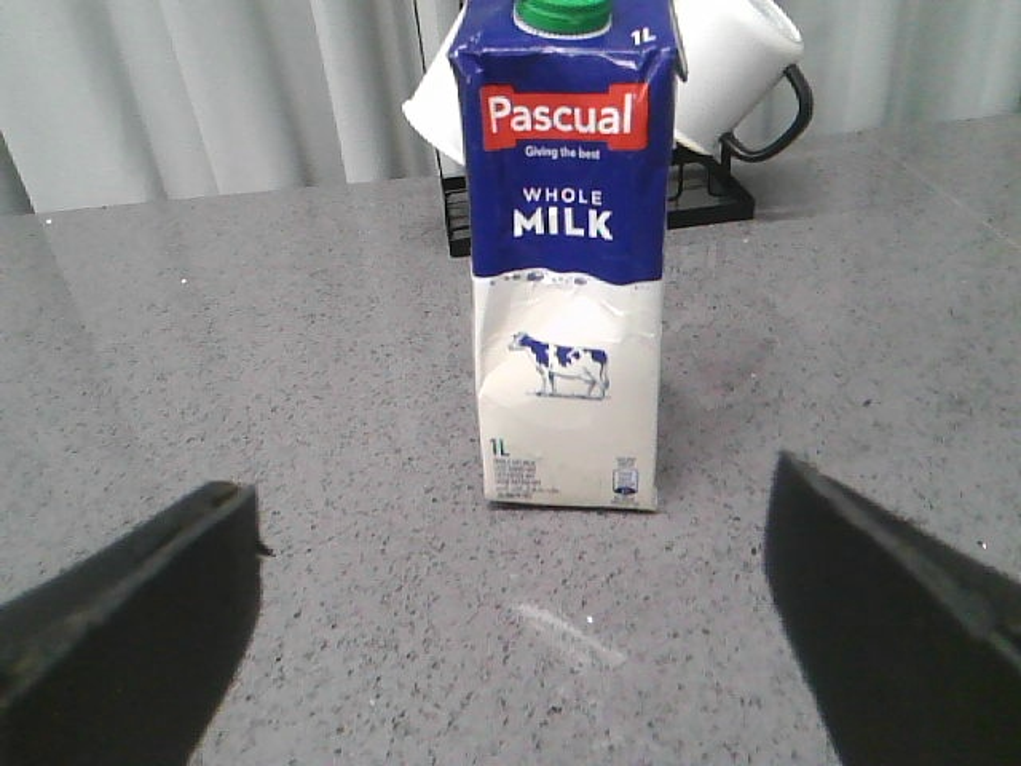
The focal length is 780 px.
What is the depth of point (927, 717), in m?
0.072
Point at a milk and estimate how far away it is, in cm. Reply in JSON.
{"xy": [565, 118], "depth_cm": 25.4}
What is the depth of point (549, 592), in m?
0.302
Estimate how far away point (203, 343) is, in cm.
49.0
